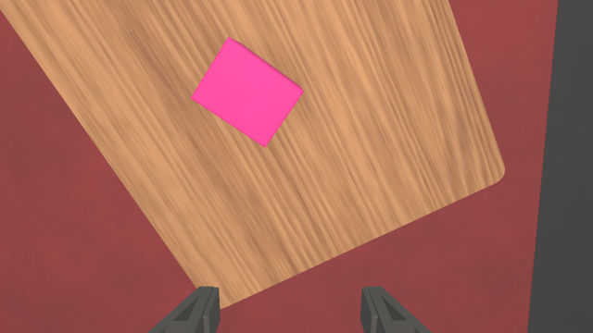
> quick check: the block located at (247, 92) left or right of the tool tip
left
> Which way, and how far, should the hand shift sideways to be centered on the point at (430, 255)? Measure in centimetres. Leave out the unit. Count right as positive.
11.8
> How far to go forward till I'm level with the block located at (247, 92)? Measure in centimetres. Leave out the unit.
9.5
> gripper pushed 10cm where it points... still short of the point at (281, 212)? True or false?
true
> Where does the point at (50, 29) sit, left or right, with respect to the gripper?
left
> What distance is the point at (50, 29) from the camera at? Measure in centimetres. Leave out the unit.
23.2
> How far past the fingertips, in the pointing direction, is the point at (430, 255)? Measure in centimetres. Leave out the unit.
16.1
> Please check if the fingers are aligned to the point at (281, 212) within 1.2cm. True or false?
false
